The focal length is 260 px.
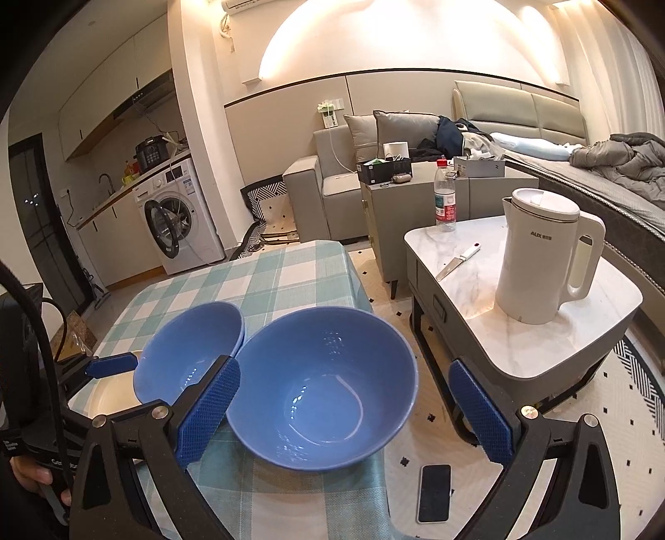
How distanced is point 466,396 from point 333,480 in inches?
7.25

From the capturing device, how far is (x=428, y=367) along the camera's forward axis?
0.76 metres

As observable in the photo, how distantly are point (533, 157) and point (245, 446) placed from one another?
211.5 centimetres

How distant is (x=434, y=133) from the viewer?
1340 mm

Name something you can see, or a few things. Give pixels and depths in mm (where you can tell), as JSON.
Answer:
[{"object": "phone", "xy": [434, 492], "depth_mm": 433}, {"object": "plate", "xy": [112, 394]}]

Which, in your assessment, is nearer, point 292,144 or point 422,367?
point 422,367

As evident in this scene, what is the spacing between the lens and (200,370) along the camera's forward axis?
0.992ft

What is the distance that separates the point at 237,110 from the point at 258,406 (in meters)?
2.26

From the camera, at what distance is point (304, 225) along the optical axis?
58.16 inches

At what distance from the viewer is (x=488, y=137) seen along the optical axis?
125.0cm

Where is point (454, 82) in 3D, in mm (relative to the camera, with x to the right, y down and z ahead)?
(933, -1750, 1489)

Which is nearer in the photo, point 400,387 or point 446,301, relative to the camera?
point 400,387

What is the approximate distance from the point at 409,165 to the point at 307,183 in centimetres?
66.7

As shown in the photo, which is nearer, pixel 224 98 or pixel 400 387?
pixel 400 387

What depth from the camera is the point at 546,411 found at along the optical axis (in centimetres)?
49.3

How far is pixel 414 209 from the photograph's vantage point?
0.82m

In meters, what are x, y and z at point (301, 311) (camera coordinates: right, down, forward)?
(-0.046, 0.025, 0.268)

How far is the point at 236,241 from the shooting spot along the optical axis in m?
1.75
